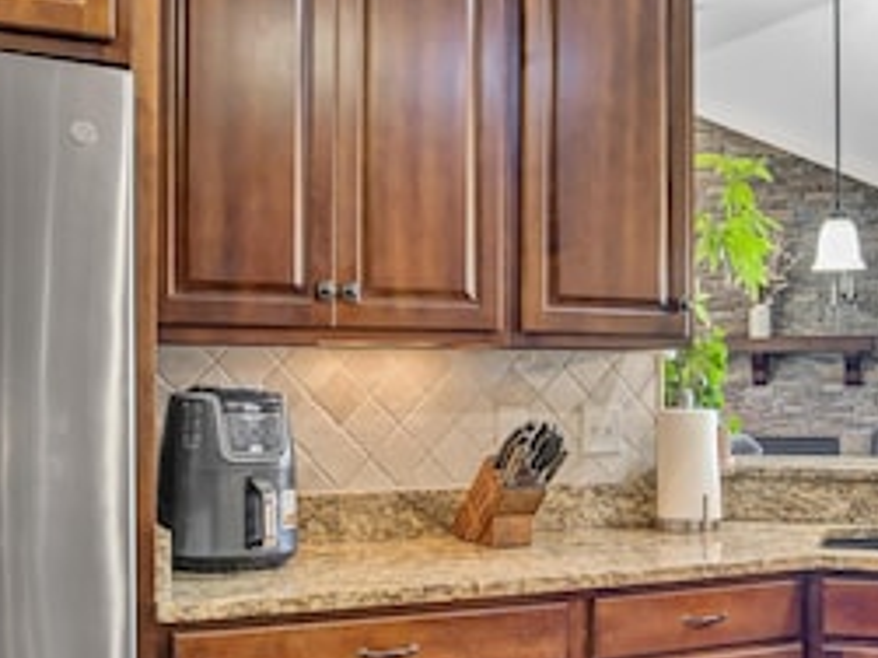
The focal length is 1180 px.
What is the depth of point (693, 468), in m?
3.018
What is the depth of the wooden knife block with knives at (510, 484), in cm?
270.3
